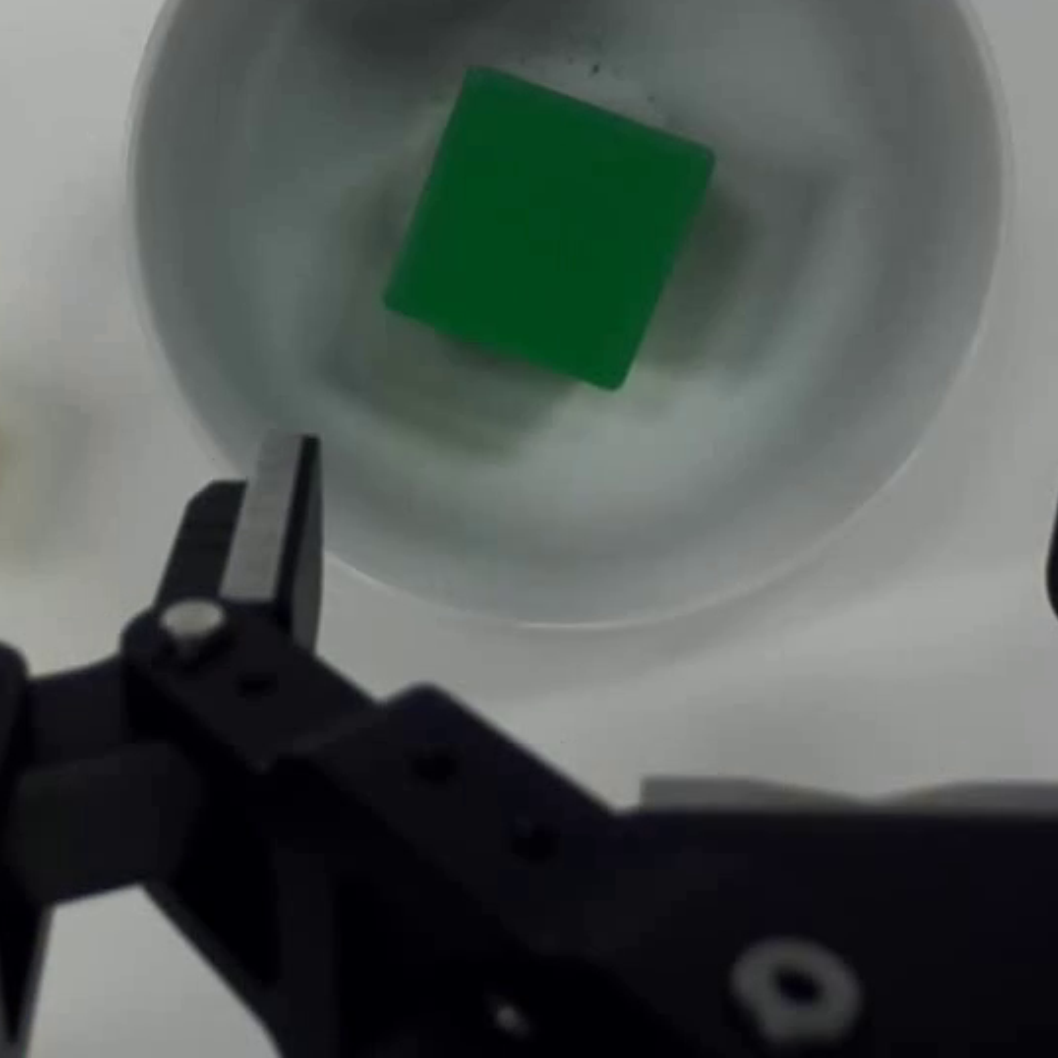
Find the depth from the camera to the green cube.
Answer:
269 mm.
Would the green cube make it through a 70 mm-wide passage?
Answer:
Yes.
